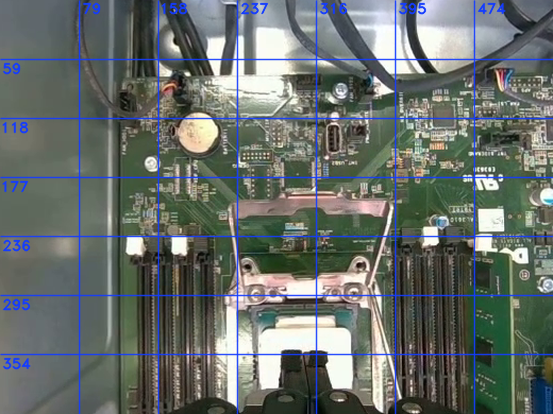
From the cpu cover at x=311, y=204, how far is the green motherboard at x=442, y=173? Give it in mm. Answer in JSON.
{"answer_mm": 68}

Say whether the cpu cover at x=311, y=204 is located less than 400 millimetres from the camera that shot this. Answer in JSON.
{"answer": true}

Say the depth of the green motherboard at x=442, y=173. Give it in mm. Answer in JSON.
{"answer_mm": 209}

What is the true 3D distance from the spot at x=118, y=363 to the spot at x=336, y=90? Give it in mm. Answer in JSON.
{"answer_mm": 172}

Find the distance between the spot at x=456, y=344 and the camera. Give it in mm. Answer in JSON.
{"answer_mm": 202}

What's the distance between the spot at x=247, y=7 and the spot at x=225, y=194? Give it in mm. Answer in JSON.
{"answer_mm": 104}

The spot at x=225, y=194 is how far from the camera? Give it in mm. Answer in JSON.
{"answer_mm": 209}

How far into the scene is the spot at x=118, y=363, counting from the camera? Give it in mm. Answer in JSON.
{"answer_mm": 206}

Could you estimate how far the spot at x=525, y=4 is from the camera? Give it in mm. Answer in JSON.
{"answer_mm": 227}

